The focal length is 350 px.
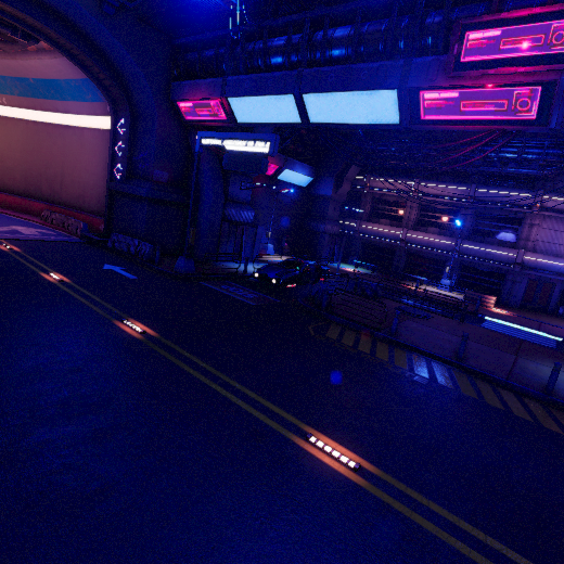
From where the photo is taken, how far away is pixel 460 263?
30.1 m

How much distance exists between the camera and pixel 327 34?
14595 millimetres

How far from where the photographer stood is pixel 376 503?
220 inches

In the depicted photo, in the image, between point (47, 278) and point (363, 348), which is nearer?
point (363, 348)

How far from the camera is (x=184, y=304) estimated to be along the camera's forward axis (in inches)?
569

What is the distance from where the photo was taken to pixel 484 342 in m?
15.6

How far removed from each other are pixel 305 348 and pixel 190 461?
6.34 meters

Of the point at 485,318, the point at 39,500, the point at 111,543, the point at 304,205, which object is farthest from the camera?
the point at 304,205

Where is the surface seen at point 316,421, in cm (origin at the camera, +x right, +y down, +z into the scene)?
(79, 313, 768)

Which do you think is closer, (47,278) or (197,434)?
(197,434)

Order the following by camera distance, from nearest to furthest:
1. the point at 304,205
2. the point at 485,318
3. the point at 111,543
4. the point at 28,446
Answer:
the point at 111,543
the point at 28,446
the point at 485,318
the point at 304,205

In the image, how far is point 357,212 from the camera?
121 ft

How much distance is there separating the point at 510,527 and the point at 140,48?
25.0 m

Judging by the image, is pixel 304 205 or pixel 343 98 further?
pixel 304 205

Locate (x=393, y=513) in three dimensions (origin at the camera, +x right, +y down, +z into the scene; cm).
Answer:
(182, 376, 544)

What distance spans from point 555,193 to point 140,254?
2968 cm

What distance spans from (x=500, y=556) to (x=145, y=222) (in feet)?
73.0

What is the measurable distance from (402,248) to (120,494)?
32125 mm

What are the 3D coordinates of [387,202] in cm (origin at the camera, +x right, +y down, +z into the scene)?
(1082, -804, 3457)

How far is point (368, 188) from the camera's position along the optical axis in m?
34.6

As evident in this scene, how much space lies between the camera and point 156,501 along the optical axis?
5127mm

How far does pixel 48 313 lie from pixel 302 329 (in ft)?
27.7

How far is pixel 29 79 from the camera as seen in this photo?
1091 inches
